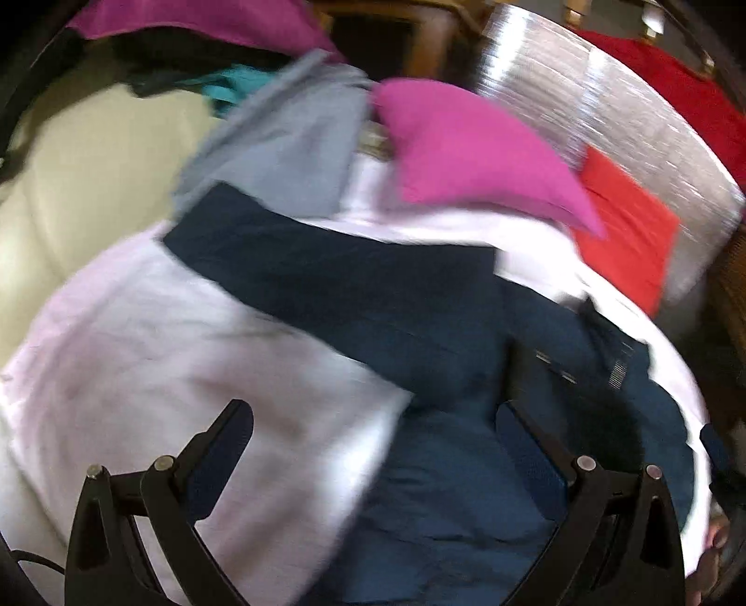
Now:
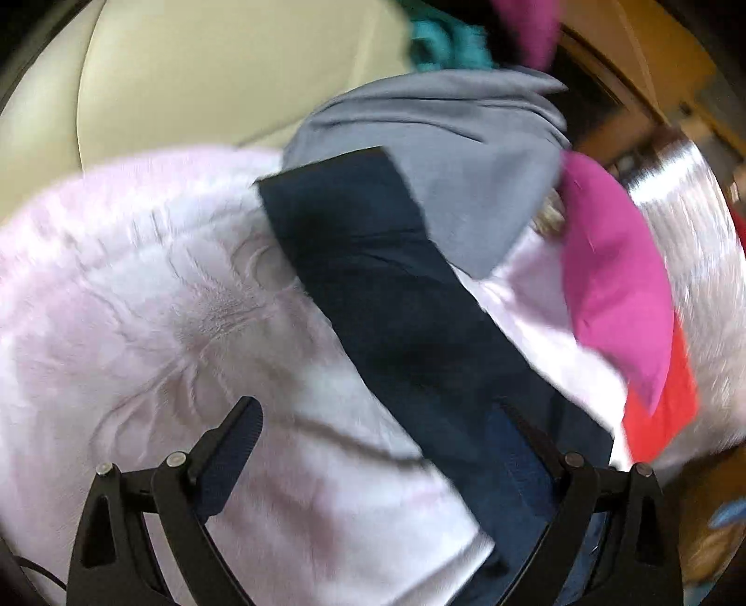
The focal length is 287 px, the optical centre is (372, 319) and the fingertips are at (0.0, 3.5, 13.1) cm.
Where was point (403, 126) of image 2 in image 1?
[227, 161]
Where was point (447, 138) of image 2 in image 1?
[259, 148]
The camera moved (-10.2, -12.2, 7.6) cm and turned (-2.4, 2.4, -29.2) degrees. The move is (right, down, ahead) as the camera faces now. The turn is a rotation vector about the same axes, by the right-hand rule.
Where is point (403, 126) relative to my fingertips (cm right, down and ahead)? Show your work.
Same point in image 1: (227, 161)
Lens distortion: too large to triangulate
Depth ≈ 20.7 cm
Right of the camera ≈ 2.7 cm
Down from the camera ≈ -16.7 cm
Offset = (right, down, depth) - fingertips = (2.7, -16.7, 20.7) - (0.0, 3.5, 13.1) = (2.7, -20.2, 7.6) cm
Is that point where the fingertips would close? no
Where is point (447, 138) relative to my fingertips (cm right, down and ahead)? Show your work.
Same point in image 1: (259, 148)
Lens distortion: too large to triangulate
Depth ≈ 22.0 cm
Right of the camera ≈ 7.0 cm
Down from the camera ≈ -16.7 cm
Offset = (right, down, depth) - fingertips = (7.0, -16.7, 22.0) - (0.0, 3.5, 13.1) = (7.0, -20.2, 8.9) cm
Is that point where the fingertips would close? no
